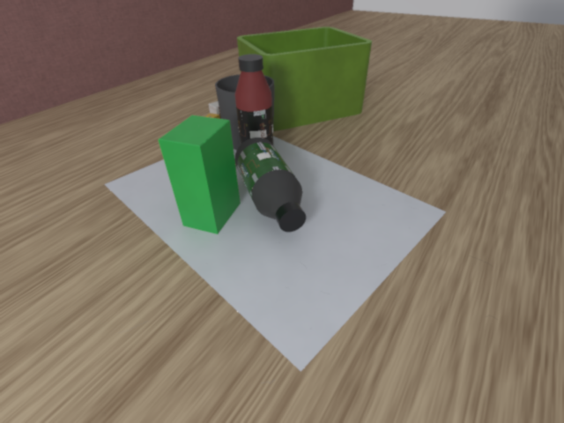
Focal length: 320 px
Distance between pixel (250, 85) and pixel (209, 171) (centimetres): 14.5 centimetres
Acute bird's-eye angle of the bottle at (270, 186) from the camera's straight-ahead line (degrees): 19°
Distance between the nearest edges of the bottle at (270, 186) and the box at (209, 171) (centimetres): 0.9 centimetres
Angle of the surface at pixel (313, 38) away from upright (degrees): 0°
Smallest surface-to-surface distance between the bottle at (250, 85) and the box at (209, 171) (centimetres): 8.0 centimetres
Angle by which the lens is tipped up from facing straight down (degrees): 51°
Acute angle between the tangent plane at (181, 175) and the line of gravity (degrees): 0°
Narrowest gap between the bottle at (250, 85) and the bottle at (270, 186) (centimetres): 1.3 centimetres
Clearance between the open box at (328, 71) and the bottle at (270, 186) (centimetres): 12.9 centimetres
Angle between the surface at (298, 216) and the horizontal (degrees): 90°
